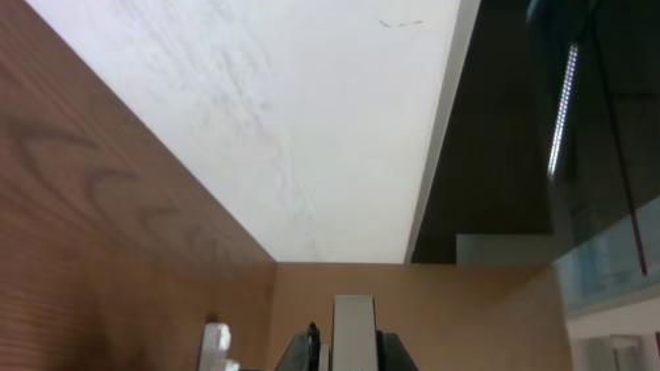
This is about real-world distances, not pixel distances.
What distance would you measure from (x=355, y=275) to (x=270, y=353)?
0.30 meters

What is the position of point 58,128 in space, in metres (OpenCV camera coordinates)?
(-0.246, -0.052, 0.407)

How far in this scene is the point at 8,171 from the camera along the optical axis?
355 millimetres

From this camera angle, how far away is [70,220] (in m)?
0.42

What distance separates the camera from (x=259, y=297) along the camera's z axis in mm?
1050

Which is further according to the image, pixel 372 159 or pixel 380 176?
pixel 380 176

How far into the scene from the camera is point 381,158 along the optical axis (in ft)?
1.96

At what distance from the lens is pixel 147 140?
0.56 m

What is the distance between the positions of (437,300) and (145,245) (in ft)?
2.60

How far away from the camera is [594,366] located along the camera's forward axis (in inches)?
115.35

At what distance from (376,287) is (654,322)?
7.711 feet

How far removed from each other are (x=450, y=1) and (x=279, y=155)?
33.3cm

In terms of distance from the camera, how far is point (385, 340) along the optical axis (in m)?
0.09

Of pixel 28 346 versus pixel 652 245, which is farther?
pixel 652 245

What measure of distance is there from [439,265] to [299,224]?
1.529ft

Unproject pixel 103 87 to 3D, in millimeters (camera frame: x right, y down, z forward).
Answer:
(-238, -103, 470)

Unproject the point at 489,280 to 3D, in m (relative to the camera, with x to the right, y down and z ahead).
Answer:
(0.429, 0.256, 1.108)

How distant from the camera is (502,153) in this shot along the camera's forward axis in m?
0.68

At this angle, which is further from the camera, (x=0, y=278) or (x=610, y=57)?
(x=610, y=57)

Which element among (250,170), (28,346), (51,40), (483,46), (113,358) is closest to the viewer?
(28,346)

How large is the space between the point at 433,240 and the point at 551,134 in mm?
555

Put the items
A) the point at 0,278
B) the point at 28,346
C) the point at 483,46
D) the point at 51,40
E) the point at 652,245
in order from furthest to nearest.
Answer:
the point at 652,245 > the point at 483,46 > the point at 51,40 > the point at 28,346 > the point at 0,278

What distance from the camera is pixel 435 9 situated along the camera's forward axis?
352mm
